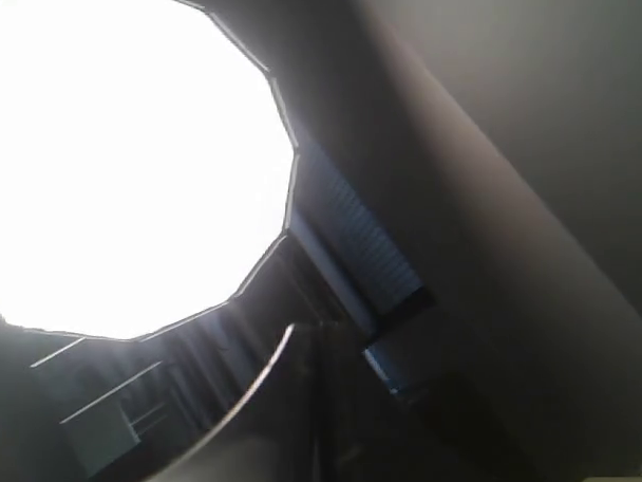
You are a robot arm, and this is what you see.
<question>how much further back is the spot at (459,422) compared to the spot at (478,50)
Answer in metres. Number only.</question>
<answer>0.84</answer>
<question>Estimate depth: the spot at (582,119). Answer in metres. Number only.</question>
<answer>1.24</answer>
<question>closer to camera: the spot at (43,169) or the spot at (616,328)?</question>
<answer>spot at (43,169)</answer>
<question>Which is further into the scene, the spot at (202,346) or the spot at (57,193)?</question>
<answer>spot at (202,346)</answer>
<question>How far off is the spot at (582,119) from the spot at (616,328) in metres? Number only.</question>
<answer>0.60</answer>
